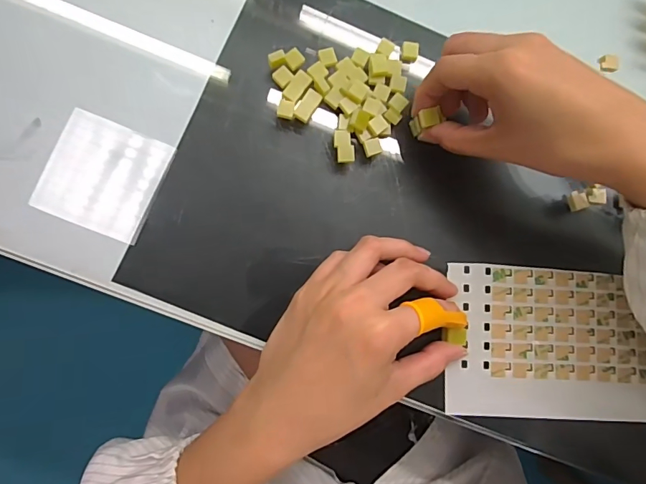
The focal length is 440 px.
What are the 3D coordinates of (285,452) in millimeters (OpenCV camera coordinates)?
(-19, 109, 231)

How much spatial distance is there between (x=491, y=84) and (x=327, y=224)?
0.12 meters

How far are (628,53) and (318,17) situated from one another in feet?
2.46

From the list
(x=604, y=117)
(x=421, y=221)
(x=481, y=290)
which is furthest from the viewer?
(x=421, y=221)

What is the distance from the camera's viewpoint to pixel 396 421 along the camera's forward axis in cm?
36.2

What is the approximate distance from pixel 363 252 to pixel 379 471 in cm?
21.3

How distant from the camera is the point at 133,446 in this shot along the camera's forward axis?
0.29 meters

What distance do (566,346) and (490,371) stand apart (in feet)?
0.18

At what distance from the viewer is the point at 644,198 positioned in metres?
0.22

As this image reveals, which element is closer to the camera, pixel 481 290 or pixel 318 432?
pixel 318 432

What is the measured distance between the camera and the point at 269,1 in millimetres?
927

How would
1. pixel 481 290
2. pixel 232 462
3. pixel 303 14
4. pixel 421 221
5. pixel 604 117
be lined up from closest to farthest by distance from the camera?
1. pixel 604 117
2. pixel 232 462
3. pixel 481 290
4. pixel 421 221
5. pixel 303 14

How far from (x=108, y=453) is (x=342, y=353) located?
0.18m

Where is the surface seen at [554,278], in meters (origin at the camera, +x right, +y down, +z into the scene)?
(0.153, 0.024, 0.293)

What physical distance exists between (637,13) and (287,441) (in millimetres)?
382

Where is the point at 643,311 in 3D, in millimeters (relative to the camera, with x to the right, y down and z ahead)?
(182, 39, 252)

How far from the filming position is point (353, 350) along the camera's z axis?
0.22m

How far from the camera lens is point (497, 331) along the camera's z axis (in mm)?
285

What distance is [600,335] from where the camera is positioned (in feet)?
0.96

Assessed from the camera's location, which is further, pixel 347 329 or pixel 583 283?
pixel 583 283

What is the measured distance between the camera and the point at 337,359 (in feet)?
0.74

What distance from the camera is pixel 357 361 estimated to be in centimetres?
22.2

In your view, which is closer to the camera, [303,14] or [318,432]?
[318,432]
